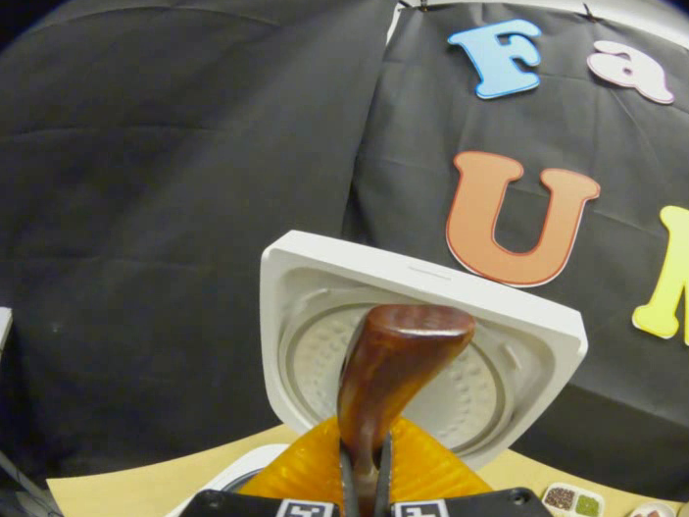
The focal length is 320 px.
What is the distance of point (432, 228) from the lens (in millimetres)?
685

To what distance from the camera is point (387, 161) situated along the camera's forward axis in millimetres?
739

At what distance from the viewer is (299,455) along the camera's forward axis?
91mm

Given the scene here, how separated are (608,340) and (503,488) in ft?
1.269

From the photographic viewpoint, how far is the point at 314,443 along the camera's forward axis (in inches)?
3.92

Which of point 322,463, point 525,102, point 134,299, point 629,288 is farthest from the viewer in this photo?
point 134,299

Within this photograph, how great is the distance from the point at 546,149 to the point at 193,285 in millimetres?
864

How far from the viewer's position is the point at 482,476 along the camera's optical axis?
15.51 inches

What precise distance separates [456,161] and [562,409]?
0.665 metres

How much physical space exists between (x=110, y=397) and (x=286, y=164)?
2.775 feet

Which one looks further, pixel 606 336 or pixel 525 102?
pixel 525 102

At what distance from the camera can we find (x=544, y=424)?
48.1cm

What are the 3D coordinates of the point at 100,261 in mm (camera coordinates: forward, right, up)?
(630, -631, 16)

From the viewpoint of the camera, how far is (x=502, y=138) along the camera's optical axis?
59.7 centimetres

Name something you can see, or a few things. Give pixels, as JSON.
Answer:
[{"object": "wooden spoon", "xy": [383, 374]}]

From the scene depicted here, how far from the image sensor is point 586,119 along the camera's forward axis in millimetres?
483

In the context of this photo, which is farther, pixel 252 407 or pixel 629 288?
pixel 252 407

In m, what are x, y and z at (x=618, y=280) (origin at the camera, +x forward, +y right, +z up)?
(0.450, 0.548, -0.028)
